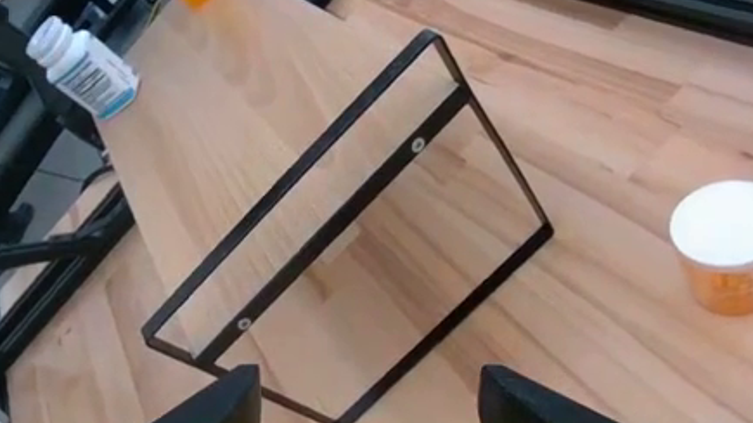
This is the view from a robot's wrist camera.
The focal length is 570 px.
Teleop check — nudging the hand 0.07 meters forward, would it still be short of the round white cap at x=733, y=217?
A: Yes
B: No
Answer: A
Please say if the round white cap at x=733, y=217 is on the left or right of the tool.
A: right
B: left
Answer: A
